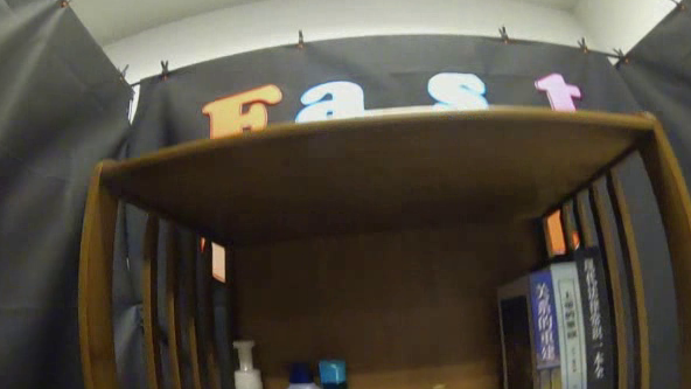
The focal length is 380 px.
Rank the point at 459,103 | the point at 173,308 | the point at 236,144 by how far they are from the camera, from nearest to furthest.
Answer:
the point at 236,144 → the point at 173,308 → the point at 459,103

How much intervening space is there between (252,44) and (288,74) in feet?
1.063

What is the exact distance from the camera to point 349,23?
1420 mm

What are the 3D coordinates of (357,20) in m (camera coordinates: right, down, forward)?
(0.032, -0.838, 1.427)

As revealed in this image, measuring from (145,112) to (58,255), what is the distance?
0.753m

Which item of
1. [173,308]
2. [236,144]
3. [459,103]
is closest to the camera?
[236,144]

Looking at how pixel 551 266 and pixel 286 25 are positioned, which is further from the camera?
pixel 286 25

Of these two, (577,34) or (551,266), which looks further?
(577,34)

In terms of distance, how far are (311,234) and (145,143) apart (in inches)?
37.00

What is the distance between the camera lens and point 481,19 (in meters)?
1.381

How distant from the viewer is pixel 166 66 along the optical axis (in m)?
1.457

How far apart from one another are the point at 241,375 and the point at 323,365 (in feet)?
0.500

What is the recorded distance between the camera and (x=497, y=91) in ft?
3.760

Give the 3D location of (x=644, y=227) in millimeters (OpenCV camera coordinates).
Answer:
(908, 42, 918)

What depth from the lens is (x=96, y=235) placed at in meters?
0.336

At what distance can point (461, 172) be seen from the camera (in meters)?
0.451

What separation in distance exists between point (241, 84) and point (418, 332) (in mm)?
1131

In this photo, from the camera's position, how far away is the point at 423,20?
1391mm

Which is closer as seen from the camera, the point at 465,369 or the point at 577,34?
the point at 465,369

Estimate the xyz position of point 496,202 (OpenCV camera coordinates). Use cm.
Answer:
(23.4, 0.6, 56.9)

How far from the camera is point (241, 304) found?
70.8 centimetres

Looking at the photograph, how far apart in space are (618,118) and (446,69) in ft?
3.217

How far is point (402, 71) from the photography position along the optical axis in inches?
47.77
